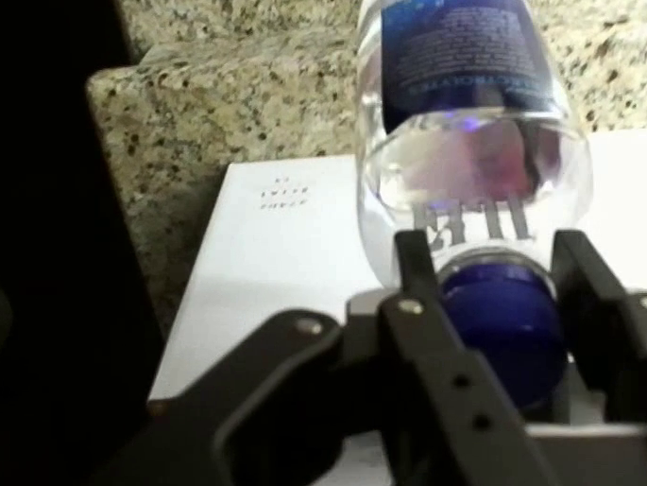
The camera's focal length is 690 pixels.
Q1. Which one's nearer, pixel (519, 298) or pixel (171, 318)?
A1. pixel (519, 298)

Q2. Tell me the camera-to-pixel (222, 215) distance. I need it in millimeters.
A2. 505

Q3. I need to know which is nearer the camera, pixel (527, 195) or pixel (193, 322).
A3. pixel (527, 195)

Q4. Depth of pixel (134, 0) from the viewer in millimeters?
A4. 615

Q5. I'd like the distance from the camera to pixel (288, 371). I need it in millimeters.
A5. 109

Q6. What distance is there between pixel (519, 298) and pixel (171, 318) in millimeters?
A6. 557

